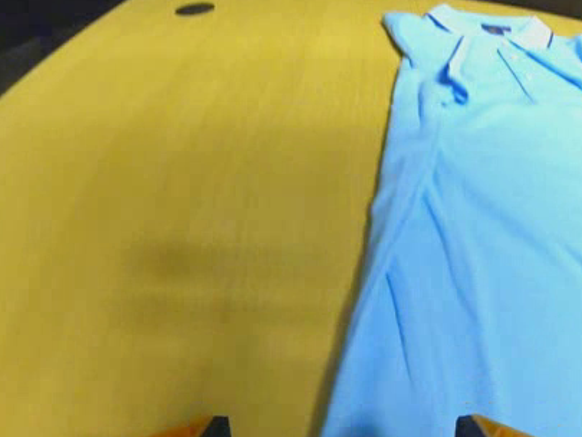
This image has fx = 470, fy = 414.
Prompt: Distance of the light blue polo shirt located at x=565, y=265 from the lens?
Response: Approx. 9.4 inches

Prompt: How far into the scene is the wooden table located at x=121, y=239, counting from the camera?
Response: Approx. 10.5 inches

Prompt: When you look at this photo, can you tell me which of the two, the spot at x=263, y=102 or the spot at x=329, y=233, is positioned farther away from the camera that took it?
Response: The spot at x=263, y=102

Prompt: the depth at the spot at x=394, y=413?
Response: Approx. 7.3 inches

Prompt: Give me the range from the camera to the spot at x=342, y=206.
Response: Approx. 11.1 inches

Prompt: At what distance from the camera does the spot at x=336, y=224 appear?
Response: Approx. 10.7 inches

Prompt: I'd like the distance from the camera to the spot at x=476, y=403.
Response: Approx. 7.3 inches

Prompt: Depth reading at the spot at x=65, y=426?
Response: Approx. 7.1 inches

